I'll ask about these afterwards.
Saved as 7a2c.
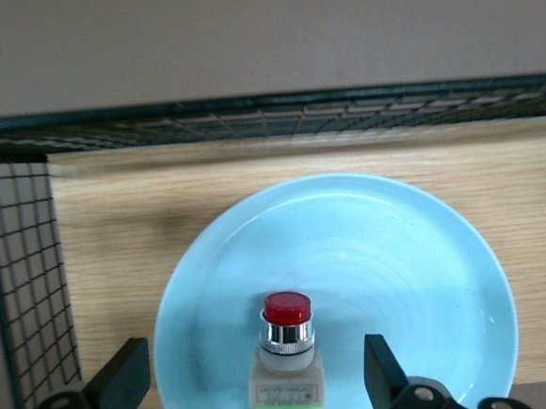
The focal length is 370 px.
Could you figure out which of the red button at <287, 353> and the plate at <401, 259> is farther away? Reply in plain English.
I'd go with the plate.
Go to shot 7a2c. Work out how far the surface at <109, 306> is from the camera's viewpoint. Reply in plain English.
Estimated at 213 mm.
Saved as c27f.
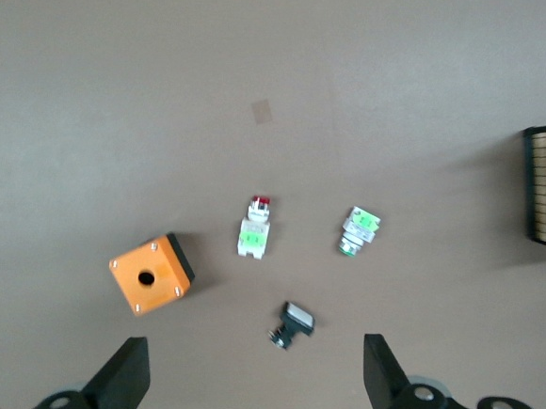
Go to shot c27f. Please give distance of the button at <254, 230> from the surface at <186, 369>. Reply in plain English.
~243 mm
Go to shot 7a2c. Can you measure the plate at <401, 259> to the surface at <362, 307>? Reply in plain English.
Roughly 36 mm in a straight line.
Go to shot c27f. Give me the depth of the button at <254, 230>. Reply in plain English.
It's roughly 486 mm from the lens.
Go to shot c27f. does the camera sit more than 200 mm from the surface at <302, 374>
Yes
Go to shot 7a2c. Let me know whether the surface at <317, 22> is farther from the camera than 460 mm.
No
